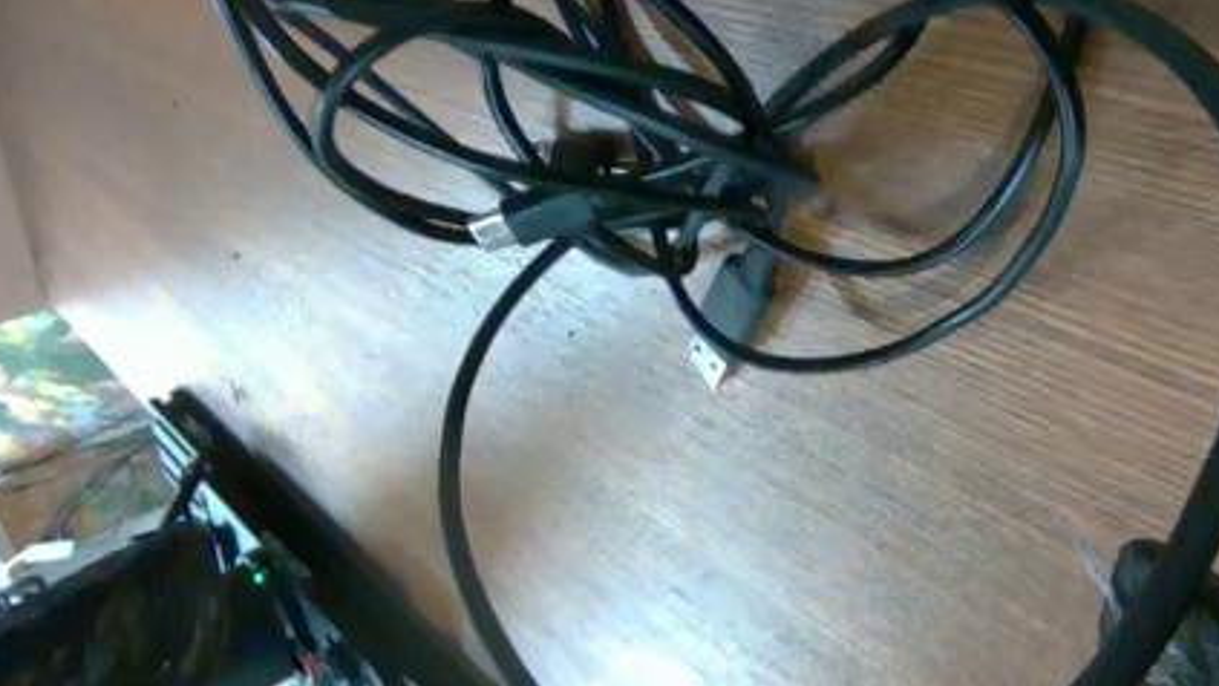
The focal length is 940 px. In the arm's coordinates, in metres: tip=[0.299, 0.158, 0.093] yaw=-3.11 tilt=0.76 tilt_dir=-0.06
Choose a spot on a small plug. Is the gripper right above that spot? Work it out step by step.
Small plug: pixel (742, 292)
Where the gripper would land: (1075, 283)
Gap right in the picture ≈ -0.071 m
Gap up in the picture ≈ -0.022 m
Picture right, in the arm's axes = (cos(yaw), sin(yaw)) = (cos(-3.11), sin(-3.11)) = (-1.000, -0.032)
Picture up, in the arm's axes = (-sin(yaw), cos(yaw)) = (0.032, -1.000)
Move = gap right * picture right + gap up * picture up = -0.071 * (-1.000, -0.032) + (-0.022) * (0.032, -1.000) = (0.070, 0.024) m
New position = tip + move = (0.299, 0.158) + (0.070, 0.024) = (0.369, 0.182) m
Distance to move = sqrt(0.070^2 + 0.024^2) = 0.074 m
Lined up (within 0.02 m)? 0.074 >= 0.02, so no
